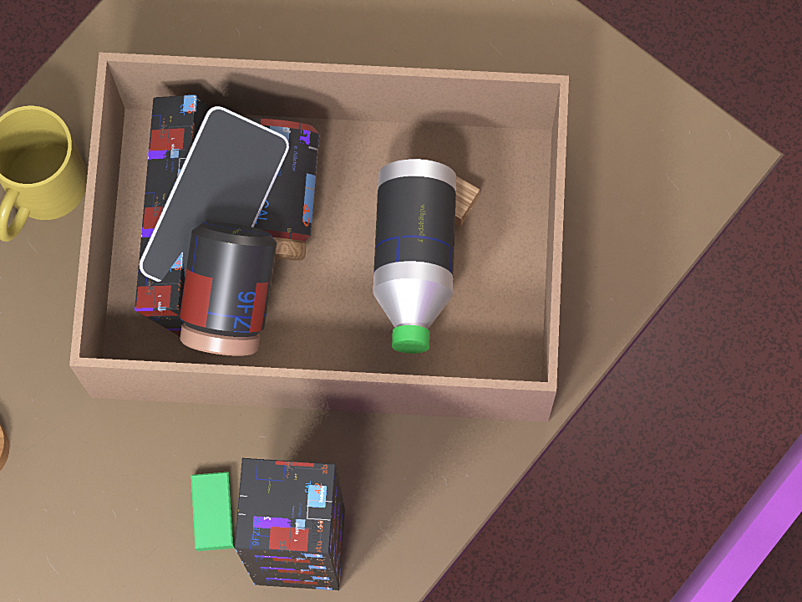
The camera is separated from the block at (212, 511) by 1.85 m.
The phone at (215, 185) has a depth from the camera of 1.81 m.
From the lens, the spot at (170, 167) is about 1.84 m away.
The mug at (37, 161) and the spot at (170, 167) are 0.16 m apart.
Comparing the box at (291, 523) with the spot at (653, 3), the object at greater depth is the spot at (653, 3).
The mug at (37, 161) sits 1.94 m from the camera.
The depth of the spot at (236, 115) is 1.81 m.
